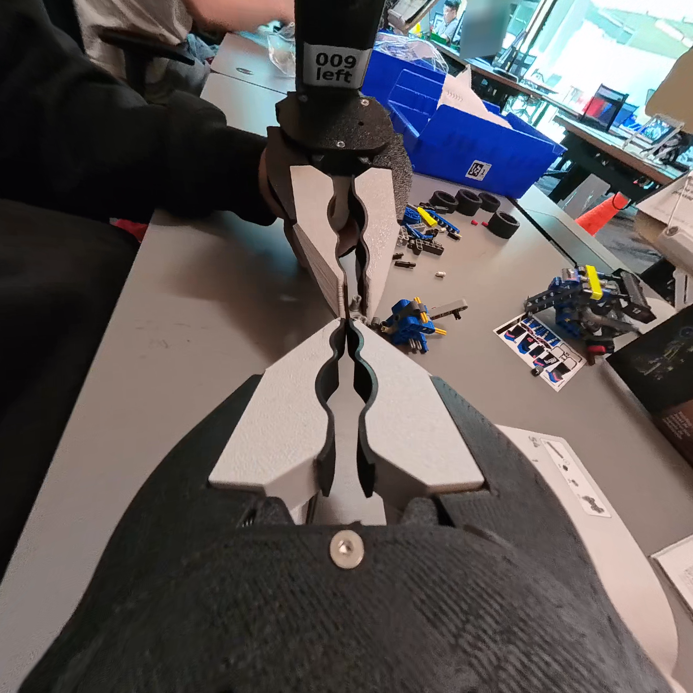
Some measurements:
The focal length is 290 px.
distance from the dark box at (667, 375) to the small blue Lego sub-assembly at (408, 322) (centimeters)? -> 26.1 centimetres
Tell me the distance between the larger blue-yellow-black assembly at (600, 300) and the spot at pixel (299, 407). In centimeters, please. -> 34.5 centimetres
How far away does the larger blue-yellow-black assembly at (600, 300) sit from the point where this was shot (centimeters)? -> 29.1 centimetres
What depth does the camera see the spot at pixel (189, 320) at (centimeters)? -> 20.1 centimetres
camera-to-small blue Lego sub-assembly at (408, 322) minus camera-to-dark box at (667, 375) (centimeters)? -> -5.1 centimetres
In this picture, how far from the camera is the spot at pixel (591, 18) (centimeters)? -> 394.1 centimetres
